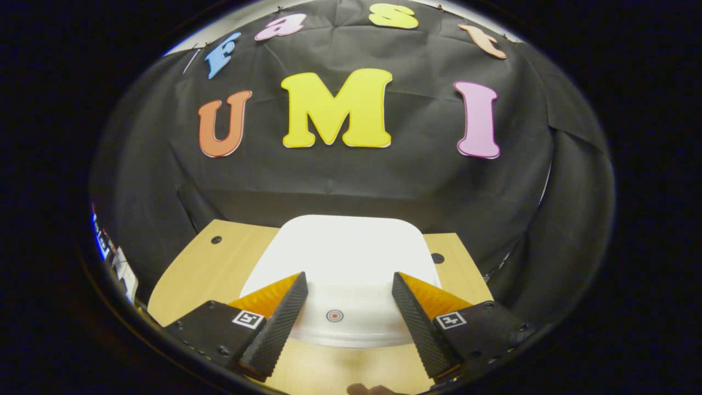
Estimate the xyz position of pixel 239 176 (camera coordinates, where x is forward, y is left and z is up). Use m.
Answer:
(0.566, 0.438, 0.122)

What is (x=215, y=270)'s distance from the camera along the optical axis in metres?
0.43

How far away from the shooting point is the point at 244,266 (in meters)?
0.47

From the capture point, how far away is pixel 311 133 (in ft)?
1.61

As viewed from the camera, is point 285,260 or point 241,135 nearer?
point 285,260

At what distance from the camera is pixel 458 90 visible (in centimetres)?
35.1

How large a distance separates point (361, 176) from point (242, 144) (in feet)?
1.49

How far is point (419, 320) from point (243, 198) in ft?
2.41

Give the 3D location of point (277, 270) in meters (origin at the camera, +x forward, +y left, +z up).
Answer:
(0.177, 0.088, -0.087)

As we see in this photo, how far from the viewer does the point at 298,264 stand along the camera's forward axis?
0.19m

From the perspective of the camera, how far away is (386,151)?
1.634 ft

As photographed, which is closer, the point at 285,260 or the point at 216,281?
the point at 285,260

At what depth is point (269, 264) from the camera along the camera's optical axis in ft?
0.59

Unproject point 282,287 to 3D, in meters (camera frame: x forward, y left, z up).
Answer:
(0.119, 0.058, -0.076)

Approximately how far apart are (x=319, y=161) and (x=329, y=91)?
25.7cm

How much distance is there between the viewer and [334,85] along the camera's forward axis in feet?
1.34

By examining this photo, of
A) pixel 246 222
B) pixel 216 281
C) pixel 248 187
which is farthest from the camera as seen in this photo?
pixel 246 222

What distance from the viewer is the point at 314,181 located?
1.856 feet

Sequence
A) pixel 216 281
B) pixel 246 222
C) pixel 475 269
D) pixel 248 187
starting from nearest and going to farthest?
pixel 216 281 → pixel 475 269 → pixel 248 187 → pixel 246 222

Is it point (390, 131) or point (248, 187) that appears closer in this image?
point (390, 131)

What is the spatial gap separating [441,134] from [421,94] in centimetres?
15.1

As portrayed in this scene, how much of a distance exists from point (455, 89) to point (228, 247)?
3.335 feet

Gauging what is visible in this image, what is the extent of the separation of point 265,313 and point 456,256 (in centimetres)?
63.1
